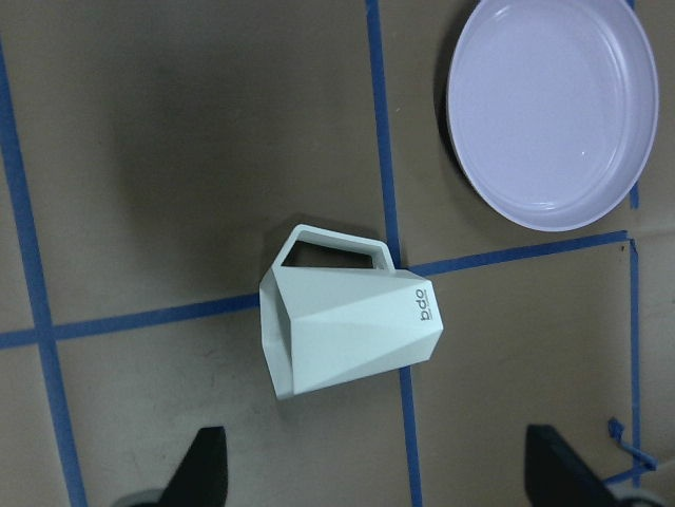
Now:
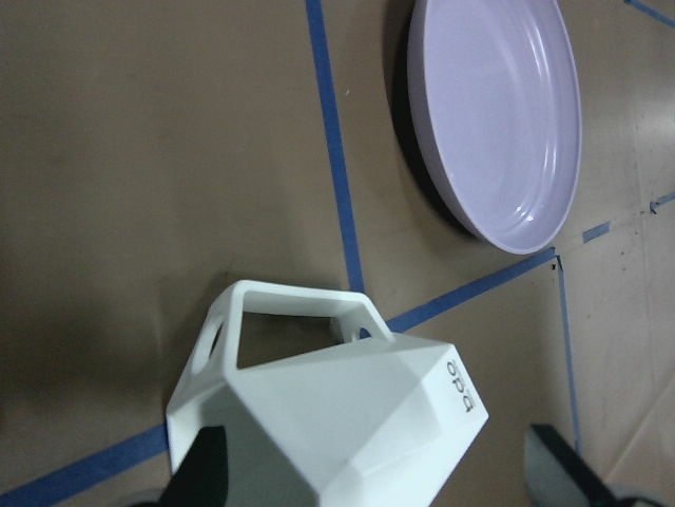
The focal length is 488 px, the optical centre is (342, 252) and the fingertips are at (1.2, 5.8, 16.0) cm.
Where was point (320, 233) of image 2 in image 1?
[366, 203]
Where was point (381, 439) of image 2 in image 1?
[340, 311]
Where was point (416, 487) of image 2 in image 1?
[360, 342]
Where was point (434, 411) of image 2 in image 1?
[390, 311]
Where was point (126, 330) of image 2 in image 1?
[244, 243]
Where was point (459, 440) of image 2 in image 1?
[406, 332]
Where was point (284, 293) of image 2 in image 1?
[327, 234]
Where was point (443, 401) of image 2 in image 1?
[402, 308]
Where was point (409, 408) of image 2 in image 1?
[370, 303]
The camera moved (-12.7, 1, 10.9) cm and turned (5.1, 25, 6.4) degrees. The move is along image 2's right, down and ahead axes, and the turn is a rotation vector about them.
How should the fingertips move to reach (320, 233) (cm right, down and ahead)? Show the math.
Match in image 1: (366, 203)
Lens distortion: small
Corrected for the turn = (366, 203) rotated by (-5.1, -25, -6.4) degrees = (140, 255)
Disparity in x = 140 - 320 = -180 px
Pixels from centre = 140 - 342 = -202 px
Depth = (focal length * move right - pixels from centre * move ahead) / disparity = (488 * (-12.7) - (-202) * 10.9) / (-180) = (-6197.6 - (-2201.8)) / (-180) = -3995.8 / (-180) = 22.2 cm
Right of the camera = (x - centre x) * depth / focal length = (320 - 342) * 22.2 / 488 = -1.0 cm
Down from the camera = (y - centre y) * depth / focal length = (233 - 252) * 22.2 / 488 = -0.9 cm
From the fingertips = (right, down, depth) - fingertips = (-1.0, -0.9, 22.2) - (1.2, 5.8, 16.0) = (-2.2, -6.7, 6.2) cm
If I closed now, would that point be between the fingertips? no
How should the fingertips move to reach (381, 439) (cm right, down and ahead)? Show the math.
Match in image 1: (340, 311)
Lens distortion: small
Corrected for the turn = (340, 311) rotated by (-5.1, -25, -6.4) degrees = (121, 378)
Disparity in x = 121 - 381 = -260 px
Pixels from centre = 121 - 342 = -221 px
Depth = (focal length * move right - pixels from centre * move ahead) / disparity = (488 * (-12.7) - (-221) * 10.9) / (-260) = (-6197.6 - (-2408.9)) / (-260) = -3788.7 / (-260) = 14.6 cm
Right of the camera = (x - centre x) * depth / focal length = (381 - 342) * 14.6 / 488 = 1.2 cm
Down from the camera = (y - centre y) * depth / focal length = (439 - 252) * 14.6 / 488 = 5.6 cm
From the fingertips = (right, down, depth) - fingertips = (1.2, 5.6, 14.6) - (1.2, 5.8, 16.0) = (0.0, -0.2, -1.4) cm
If I closed now, would that point be between the fingertips? yes
